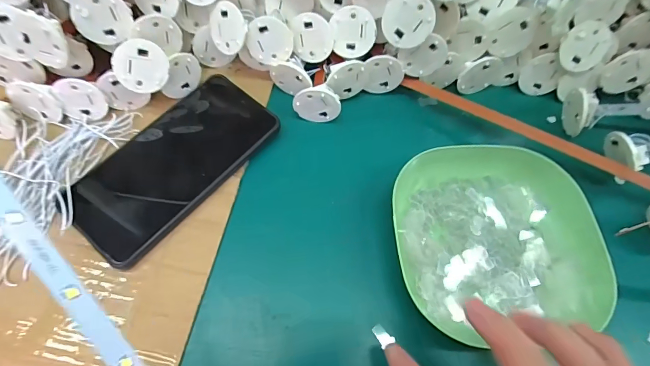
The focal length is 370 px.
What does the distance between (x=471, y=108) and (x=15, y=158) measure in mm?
369

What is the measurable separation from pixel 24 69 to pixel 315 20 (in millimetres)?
231

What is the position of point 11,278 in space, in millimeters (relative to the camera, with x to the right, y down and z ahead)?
(-212, 65, 238)

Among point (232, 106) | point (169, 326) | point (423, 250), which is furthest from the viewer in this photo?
point (232, 106)

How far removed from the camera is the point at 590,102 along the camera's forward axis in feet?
1.032

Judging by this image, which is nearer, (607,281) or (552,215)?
(607,281)

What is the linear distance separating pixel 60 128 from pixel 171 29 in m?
0.122

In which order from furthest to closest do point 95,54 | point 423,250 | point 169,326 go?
point 95,54
point 423,250
point 169,326

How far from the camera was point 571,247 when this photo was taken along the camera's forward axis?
0.272 m

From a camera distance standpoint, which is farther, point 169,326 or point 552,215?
point 552,215

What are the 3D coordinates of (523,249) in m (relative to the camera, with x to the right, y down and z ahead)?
(0.146, 0.049, 0.281)

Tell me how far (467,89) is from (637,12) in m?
0.160

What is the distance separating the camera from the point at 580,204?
0.911 feet

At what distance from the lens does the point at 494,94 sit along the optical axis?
14.21 inches

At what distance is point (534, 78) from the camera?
351 millimetres

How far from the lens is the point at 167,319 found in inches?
9.26

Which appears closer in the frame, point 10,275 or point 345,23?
point 10,275

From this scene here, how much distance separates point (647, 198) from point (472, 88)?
0.158 m

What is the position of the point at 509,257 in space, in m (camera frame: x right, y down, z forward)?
(0.133, 0.054, 0.275)

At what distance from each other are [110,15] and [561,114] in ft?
1.255

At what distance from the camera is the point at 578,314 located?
24.9cm

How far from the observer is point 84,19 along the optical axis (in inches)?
10.17

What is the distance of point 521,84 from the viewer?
0.354 meters
